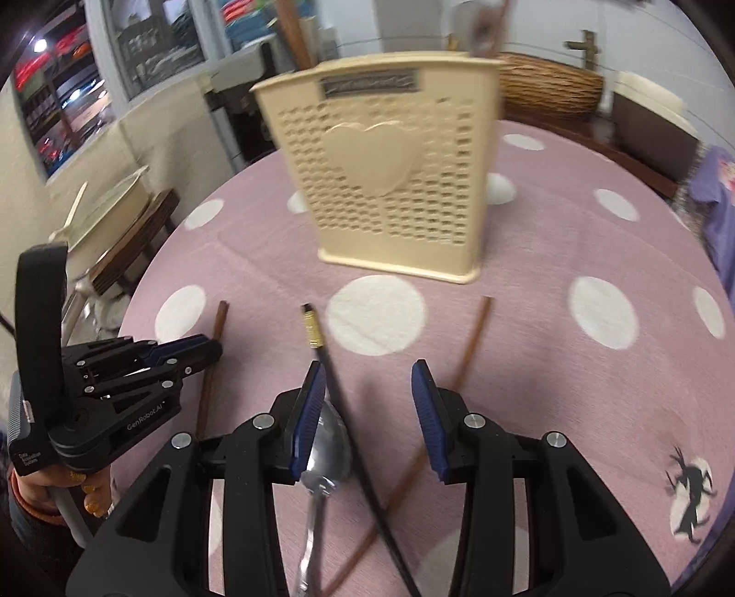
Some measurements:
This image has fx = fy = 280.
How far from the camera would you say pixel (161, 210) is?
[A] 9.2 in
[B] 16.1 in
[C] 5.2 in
B
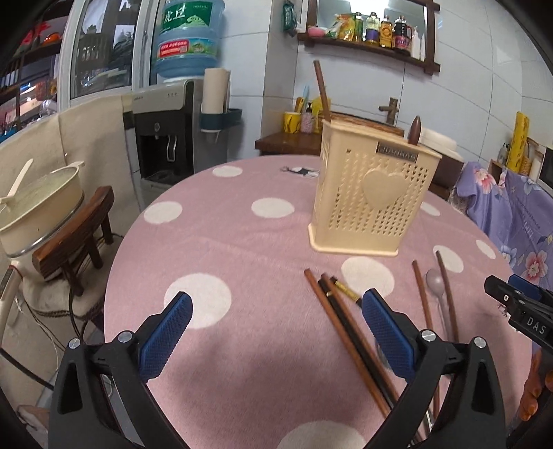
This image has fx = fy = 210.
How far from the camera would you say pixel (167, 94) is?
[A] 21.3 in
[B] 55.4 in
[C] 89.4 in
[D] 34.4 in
A
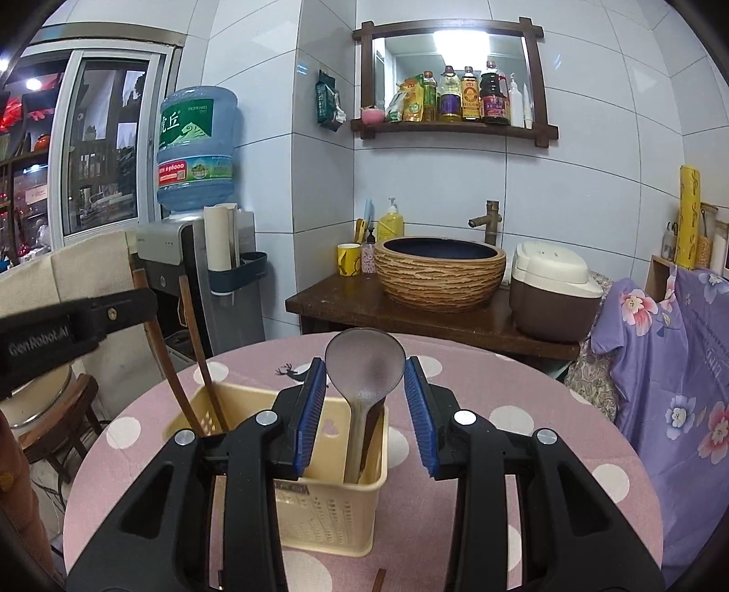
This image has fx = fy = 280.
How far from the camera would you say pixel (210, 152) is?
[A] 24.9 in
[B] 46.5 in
A
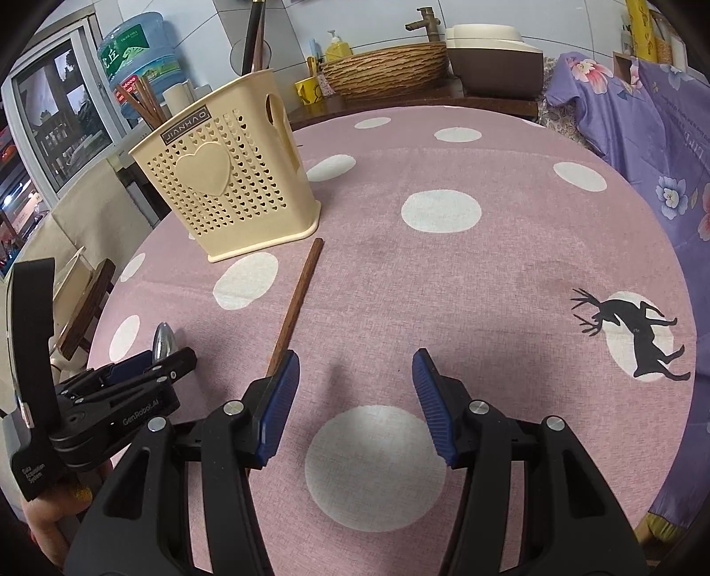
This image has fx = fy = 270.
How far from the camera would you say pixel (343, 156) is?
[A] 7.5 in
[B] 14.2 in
B
